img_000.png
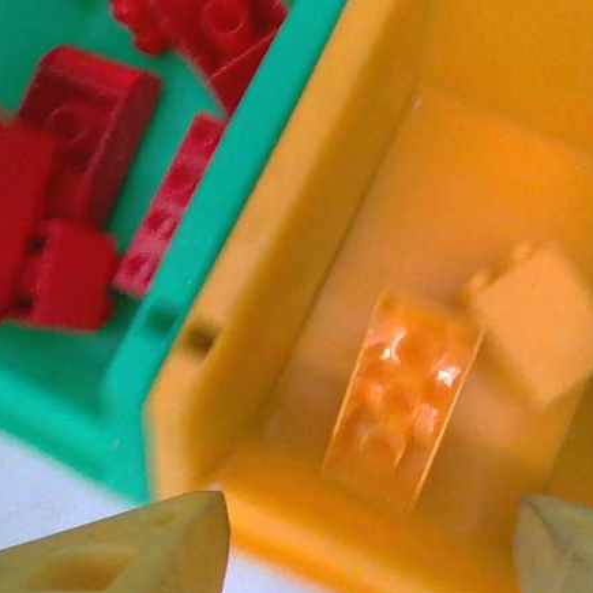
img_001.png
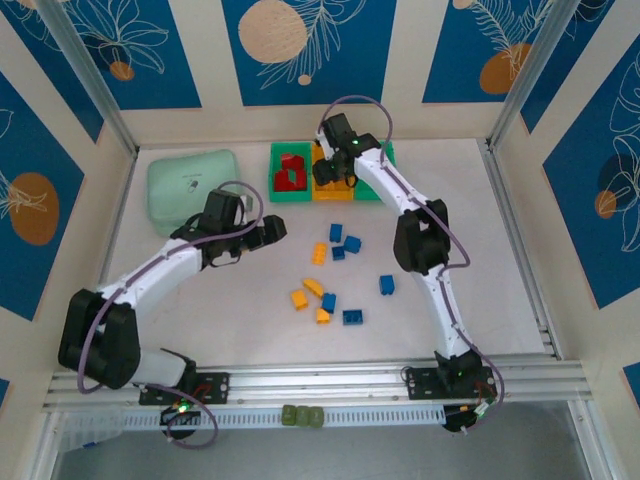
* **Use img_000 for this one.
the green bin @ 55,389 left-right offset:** 9.0 cm to the left
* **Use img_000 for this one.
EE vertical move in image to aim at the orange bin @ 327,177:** up
